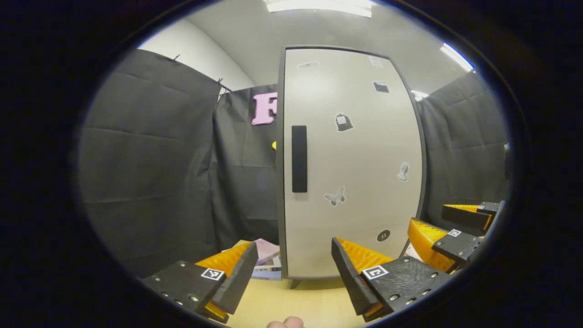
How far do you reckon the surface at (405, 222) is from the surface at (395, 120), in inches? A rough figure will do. about 13 inches
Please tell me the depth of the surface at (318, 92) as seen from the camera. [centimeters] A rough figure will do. about 32 centimeters
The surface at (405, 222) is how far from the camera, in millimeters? about 289 millimeters
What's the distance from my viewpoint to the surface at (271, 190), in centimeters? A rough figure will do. about 92 centimeters
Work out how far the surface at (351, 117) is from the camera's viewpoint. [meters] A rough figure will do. about 0.31 meters
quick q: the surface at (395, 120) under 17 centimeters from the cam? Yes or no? no
